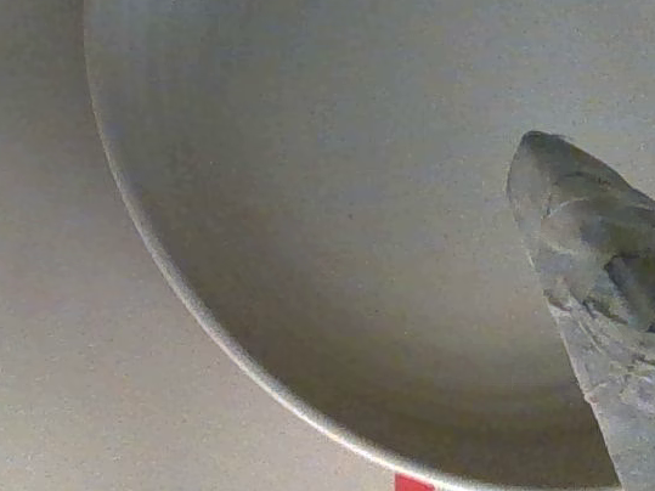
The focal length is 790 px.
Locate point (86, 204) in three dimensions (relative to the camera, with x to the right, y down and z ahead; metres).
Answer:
(-0.051, -0.008, 0.161)

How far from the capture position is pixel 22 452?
148 mm

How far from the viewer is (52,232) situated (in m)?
0.157

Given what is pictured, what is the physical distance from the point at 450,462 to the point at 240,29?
104mm

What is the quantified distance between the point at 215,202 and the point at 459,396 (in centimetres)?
6.9

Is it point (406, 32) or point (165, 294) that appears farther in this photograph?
point (406, 32)

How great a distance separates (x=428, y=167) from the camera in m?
0.194

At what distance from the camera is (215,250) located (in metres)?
0.169

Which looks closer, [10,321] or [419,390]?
[10,321]

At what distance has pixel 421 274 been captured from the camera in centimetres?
18.8

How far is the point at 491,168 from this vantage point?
0.201 meters

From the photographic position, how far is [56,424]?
150 millimetres

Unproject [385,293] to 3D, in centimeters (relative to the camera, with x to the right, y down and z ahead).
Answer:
(1.2, 1.1, 18.4)

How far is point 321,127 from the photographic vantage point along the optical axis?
0.186m

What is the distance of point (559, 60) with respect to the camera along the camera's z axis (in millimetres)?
214

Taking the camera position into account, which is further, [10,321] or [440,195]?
[440,195]

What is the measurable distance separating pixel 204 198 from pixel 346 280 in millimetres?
37

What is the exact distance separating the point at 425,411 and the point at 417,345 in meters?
0.014

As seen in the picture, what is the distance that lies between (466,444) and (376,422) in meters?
0.021

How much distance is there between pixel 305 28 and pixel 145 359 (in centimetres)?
8.7

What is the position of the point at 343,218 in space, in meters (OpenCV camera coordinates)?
(0.003, -0.006, 0.183)
